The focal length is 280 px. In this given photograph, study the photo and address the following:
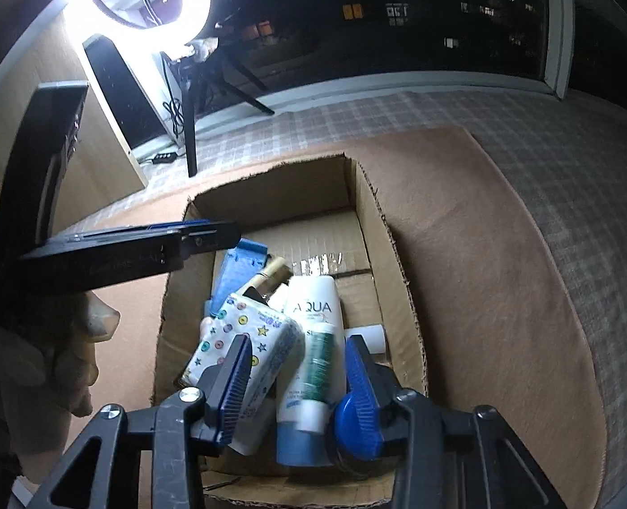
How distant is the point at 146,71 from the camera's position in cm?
34.7

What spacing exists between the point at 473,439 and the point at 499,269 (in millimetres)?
206

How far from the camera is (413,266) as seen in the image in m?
0.239

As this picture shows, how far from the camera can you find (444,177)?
0.957ft

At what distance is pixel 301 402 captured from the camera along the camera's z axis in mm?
156

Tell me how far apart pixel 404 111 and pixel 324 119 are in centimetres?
13.6

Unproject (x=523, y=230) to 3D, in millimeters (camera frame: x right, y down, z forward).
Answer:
(224, -29, 231)

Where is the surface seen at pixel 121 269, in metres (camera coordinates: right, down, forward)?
(-0.080, 0.005, 0.096)

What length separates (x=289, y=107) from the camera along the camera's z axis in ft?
1.545

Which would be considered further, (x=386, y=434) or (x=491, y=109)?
(x=491, y=109)

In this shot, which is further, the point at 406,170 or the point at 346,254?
the point at 406,170

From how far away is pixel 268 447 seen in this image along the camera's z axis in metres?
0.170

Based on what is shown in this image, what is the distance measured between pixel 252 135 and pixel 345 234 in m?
0.290

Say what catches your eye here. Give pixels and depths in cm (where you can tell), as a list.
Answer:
- white AQUA tube (314, 305): 20.1 cm
- tissue pack (247, 328)
- open cardboard box (367, 211): 22.8 cm
- small green-and-white tube (318, 364): 16.9 cm

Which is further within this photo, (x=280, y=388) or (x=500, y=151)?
(x=500, y=151)

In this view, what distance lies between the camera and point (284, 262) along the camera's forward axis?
9.59 inches

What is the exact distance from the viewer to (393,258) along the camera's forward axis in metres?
0.177

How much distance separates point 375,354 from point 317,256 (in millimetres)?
105
